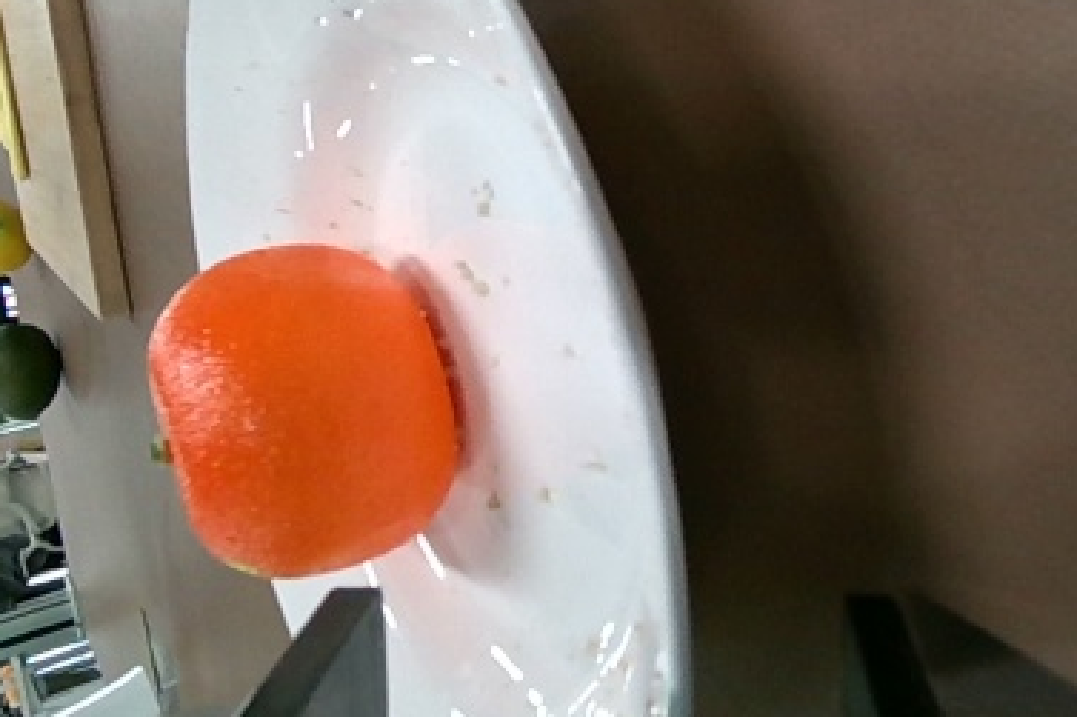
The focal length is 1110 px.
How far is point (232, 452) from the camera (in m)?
0.223
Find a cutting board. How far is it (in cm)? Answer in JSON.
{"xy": [64, 195], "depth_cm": 65.8}
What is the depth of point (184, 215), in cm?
48.6
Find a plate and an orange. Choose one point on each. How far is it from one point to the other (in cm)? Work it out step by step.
Plate: at (375, 101), depth ~ 25.2 cm
Orange: at (298, 381), depth ~ 22.5 cm
Gap across the image ~ 6.1 cm
Depth gap = 25.2 - 22.5 = 2.7 cm
Straight-line distance = sqrt(gap across the image**2 + depth gap**2) = sqrt(6.1**2 + 2.7**2) = 6.7 cm
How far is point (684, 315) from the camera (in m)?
0.187
